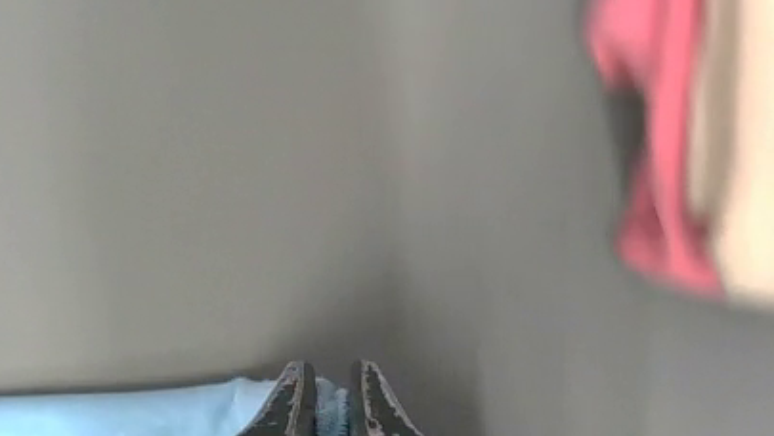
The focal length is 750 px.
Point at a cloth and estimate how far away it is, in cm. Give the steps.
Pixel: (645, 21)
Edges: (593, 53), (696, 52)
Apparent span = √((696 - 593)² + (53 - 52)²) = 103 px
Actual span ≈ 2.8 cm
Depth = focal length × actual span / apparent span = 750 × 2.8 / 103 = 20.4 cm
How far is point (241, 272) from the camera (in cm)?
23.4
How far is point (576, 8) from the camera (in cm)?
21.5
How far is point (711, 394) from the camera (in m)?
0.223
